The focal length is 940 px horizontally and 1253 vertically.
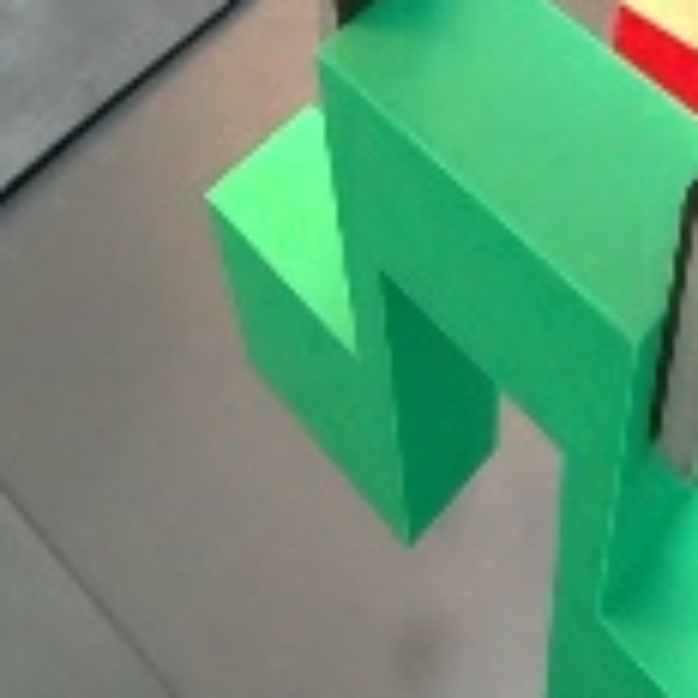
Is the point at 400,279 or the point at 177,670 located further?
the point at 177,670

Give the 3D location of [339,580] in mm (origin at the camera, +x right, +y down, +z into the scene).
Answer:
(-3, 79, 425)

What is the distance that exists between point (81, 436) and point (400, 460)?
1.031 ft

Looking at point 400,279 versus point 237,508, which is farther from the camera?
point 237,508

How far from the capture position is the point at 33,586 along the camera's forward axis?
1.357 feet

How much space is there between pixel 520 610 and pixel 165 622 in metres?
0.158

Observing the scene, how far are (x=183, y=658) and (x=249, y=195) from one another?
0.243 meters

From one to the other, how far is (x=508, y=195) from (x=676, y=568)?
64 millimetres

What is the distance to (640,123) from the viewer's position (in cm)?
13.1

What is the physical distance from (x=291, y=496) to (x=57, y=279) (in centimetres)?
17.1

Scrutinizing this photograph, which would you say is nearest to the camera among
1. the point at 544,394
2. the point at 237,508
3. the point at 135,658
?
the point at 544,394

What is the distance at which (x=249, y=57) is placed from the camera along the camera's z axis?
1.974 ft

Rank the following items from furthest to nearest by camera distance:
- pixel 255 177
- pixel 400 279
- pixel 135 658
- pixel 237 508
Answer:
1. pixel 237 508
2. pixel 135 658
3. pixel 255 177
4. pixel 400 279

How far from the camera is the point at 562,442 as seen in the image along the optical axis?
13.8 cm

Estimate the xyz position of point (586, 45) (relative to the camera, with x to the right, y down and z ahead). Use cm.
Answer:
(3.6, -3.4, 14.0)

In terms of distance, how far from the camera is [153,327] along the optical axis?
50.7 cm

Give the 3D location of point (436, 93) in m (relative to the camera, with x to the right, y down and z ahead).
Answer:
(0.013, -0.028, 0.139)

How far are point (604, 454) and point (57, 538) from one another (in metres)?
0.370

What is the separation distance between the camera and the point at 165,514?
453 millimetres

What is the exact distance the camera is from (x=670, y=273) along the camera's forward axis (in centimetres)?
11.7

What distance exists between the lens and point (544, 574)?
413mm

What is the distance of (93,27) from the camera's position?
1.925 ft

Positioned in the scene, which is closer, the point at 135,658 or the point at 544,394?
the point at 544,394
